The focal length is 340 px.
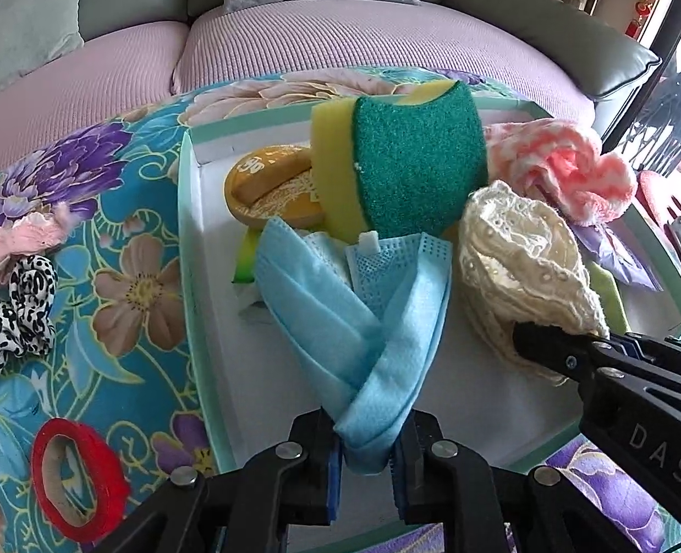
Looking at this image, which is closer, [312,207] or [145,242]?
[312,207]

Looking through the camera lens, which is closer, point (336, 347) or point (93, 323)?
point (336, 347)

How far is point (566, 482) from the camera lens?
55 mm

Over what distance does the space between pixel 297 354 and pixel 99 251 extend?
15.8 centimetres

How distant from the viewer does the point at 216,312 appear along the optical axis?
6.02 inches

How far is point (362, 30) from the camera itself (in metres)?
0.401

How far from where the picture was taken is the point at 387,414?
0.266 ft

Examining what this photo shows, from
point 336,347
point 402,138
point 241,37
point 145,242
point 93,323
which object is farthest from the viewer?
point 241,37

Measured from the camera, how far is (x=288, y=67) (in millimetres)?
344

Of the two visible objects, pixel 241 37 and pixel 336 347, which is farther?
pixel 241 37

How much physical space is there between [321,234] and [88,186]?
0.669 ft

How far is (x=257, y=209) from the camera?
13.6 cm

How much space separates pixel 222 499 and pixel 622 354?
0.425 feet

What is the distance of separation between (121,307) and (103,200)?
3.70 inches

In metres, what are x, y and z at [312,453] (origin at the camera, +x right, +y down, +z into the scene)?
(-0.008, 0.044, 0.076)

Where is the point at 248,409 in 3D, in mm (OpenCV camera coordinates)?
(-39, 55, 130)

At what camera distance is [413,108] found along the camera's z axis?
0.121m

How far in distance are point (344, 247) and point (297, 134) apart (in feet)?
0.425

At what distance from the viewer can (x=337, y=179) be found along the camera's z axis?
119 millimetres

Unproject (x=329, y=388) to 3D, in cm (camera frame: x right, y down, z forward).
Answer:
(-0.3, 3.1, 8.9)

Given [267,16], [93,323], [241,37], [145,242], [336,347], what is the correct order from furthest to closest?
[267,16] → [241,37] → [145,242] → [93,323] → [336,347]

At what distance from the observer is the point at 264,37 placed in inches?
14.80
